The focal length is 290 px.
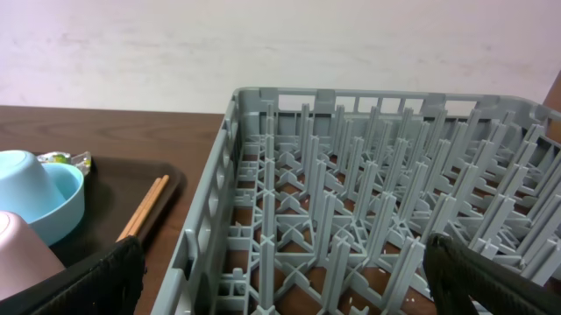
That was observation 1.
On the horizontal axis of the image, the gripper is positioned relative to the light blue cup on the right.
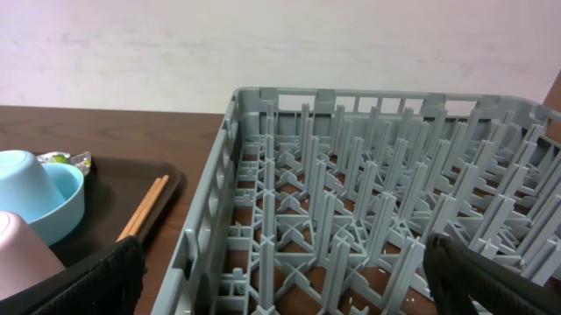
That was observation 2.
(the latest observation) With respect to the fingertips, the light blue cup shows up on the left side of the frame.
